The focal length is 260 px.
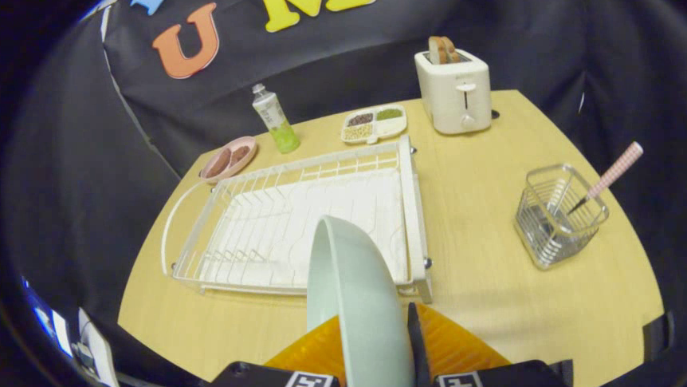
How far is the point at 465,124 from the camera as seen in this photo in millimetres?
457

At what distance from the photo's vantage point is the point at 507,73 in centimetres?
62.0

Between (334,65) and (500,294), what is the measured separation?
2.558 ft

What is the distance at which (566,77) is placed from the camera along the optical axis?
1.803 ft

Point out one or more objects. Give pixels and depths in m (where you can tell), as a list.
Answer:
- pale green plate (360, 310)
- wire basket (560, 215)
- small pink dish (229, 157): 0.752 m
- white dish rack (296, 220): 0.445 m
- spoon (610, 176)
- green bottle (273, 118): 0.588 m

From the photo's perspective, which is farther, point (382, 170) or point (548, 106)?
point (548, 106)

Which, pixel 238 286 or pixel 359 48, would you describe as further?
pixel 359 48

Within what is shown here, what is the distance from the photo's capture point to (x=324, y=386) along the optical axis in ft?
0.194

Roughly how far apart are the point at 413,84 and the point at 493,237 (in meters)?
0.629

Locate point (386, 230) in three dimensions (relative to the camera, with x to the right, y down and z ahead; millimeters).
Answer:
(62, 61, 364)

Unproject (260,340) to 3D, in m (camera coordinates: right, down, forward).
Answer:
(-0.128, 0.227, 0.287)

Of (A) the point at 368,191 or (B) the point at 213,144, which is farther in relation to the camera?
(B) the point at 213,144

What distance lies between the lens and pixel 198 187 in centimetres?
74.7

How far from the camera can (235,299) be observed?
360 millimetres

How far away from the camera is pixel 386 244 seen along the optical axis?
1.129ft

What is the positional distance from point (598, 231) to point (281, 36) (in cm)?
93.1

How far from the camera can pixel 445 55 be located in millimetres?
429

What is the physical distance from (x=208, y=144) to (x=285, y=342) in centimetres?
94.7
